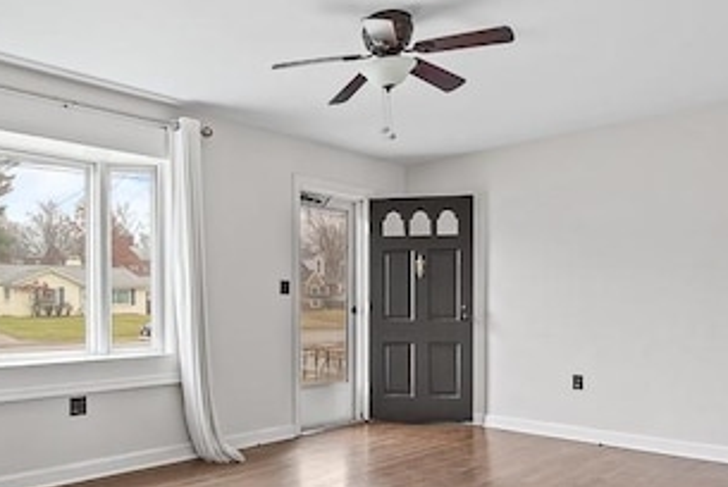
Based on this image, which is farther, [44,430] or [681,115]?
[681,115]

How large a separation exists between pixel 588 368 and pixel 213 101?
3498mm

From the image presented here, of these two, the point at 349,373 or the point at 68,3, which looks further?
the point at 349,373

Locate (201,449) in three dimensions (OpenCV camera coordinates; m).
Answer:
(-1.08, 1.38, 4.57)

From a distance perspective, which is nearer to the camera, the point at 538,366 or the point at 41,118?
the point at 41,118

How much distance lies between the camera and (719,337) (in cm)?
541

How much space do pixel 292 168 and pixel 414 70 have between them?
2.12 metres

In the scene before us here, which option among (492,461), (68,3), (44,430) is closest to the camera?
(68,3)

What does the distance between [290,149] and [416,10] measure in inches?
92.6

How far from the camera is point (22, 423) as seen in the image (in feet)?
12.1

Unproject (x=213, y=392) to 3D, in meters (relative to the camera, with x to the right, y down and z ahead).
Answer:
(-1.05, 1.04, 4.81)

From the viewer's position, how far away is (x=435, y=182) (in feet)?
22.6

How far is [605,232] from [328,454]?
2705 mm

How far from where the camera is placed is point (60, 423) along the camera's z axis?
3876mm

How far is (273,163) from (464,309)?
217 cm

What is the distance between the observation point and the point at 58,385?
12.7ft

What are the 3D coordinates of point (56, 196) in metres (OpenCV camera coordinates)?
(-1.89, -0.30, 4.18)

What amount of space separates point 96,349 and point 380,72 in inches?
93.8

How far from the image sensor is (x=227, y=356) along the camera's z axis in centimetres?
500

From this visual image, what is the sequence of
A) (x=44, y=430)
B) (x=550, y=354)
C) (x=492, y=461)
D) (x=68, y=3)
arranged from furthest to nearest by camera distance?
1. (x=550, y=354)
2. (x=492, y=461)
3. (x=44, y=430)
4. (x=68, y=3)

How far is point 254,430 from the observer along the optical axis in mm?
5158

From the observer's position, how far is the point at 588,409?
5.89 meters

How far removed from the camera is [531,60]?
170 inches
